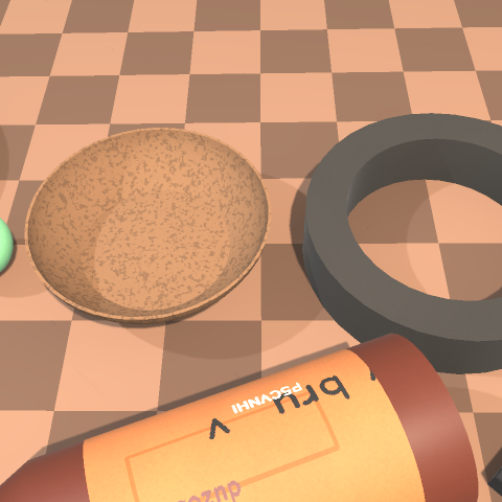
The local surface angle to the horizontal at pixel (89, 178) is 53°.
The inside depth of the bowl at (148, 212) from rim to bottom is 2.1 centimetres.
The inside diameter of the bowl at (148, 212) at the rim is 8.8 centimetres.
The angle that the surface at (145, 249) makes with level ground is 0°.
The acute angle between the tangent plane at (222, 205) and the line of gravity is 49°.
